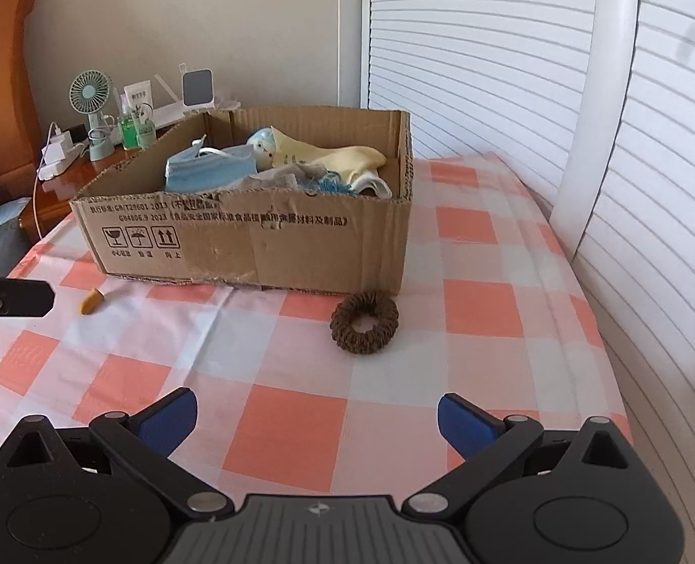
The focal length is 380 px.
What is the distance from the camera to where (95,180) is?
0.249 meters

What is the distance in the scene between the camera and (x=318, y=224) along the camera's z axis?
22.0 centimetres

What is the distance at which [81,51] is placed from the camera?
24.97 inches

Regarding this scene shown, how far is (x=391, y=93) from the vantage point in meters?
0.783

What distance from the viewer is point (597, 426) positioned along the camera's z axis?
8.0 centimetres

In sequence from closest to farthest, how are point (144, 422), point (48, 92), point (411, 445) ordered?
point (144, 422)
point (411, 445)
point (48, 92)

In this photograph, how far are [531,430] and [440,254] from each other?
22.1 centimetres

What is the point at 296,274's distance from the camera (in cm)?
24.7

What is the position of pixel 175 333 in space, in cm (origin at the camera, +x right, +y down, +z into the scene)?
(-11.4, 3.3, 22.9)

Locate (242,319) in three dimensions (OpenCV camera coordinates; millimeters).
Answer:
(-69, 24, 240)

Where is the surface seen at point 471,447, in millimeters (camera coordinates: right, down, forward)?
(42, 53, 110)

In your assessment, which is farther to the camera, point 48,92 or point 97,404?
point 48,92

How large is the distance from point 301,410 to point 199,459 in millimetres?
61

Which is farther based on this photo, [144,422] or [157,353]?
[157,353]

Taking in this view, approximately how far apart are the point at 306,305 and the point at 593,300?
0.291 meters

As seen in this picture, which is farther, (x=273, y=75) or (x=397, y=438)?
(x=273, y=75)

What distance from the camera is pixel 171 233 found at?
235 mm

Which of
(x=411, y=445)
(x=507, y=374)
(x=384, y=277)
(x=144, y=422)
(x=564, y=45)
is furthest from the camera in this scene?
(x=564, y=45)

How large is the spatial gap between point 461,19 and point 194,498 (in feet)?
2.132

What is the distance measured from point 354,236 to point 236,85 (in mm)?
857

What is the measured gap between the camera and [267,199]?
0.212 metres

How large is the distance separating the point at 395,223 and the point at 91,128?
2.554 feet

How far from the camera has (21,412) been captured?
0.168 meters
